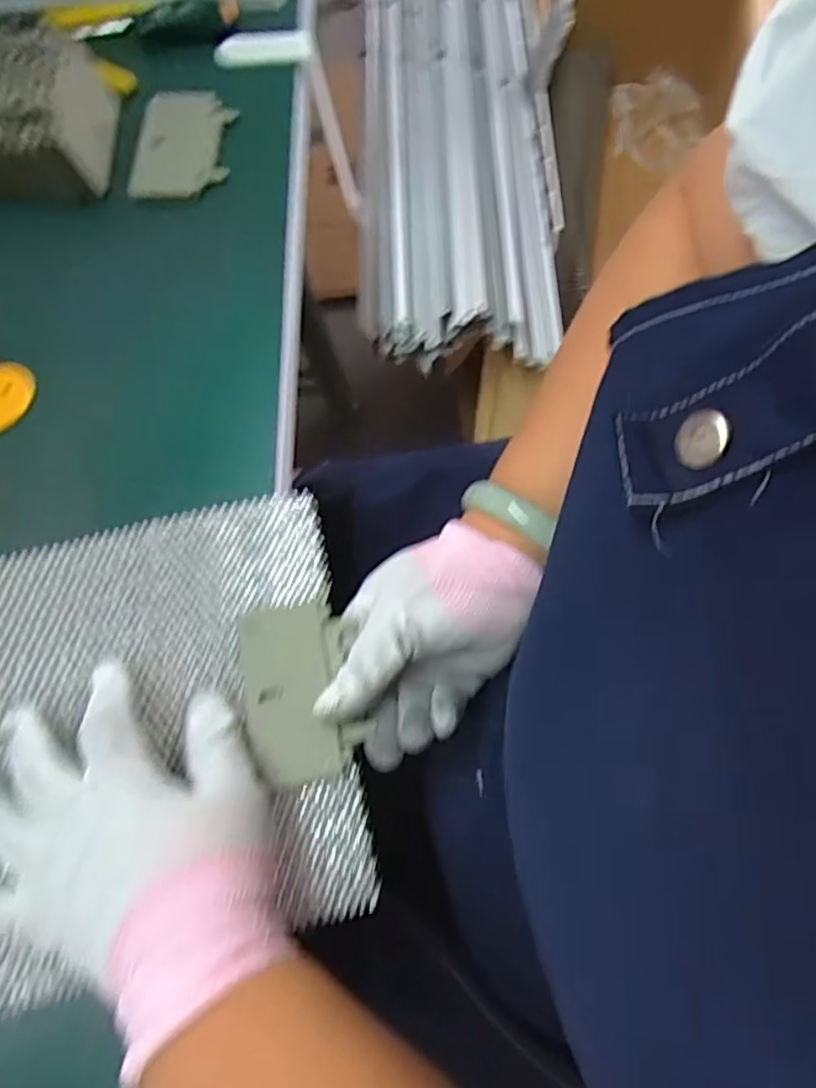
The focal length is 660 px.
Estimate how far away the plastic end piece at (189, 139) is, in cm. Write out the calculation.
Endpoints: (129, 173), (229, 173)
Physical size: about 6.4 cm
Size in pixels = 229 - 129 = 100 px
Depth = focal length * physical size / size in pixels = 660 * 6.4 / 100 = 42.2 cm
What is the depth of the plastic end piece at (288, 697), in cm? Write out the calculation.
Endpoints: (272, 607), (318, 782)
Physical size: about 8.7 cm
Size in pixels = sqrt((318 - 272)^2 + (782 - 607)^2) = 181 px
Depth = focal length * physical size / size in pixels = 660 * 8.7 / 181 = 31.7 cm
